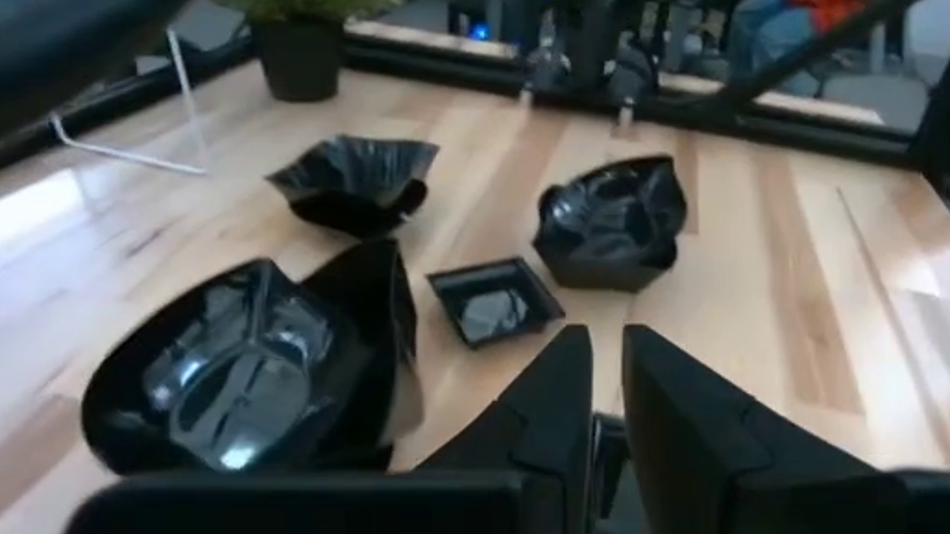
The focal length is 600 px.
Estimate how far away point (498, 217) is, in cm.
44.4
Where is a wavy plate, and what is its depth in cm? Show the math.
Pixel: (359, 182)
Endpoints: (268, 180), (427, 191)
Apparent size = √((427 − 268)² + (191 − 180)²) = 159 px
Actual size ≈ 9.9 cm
Distance from the camera = focal length × actual size / apparent size = 600 × 9.9 / 159 = 37.4 cm
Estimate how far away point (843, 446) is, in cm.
29.9
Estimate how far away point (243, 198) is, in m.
0.425
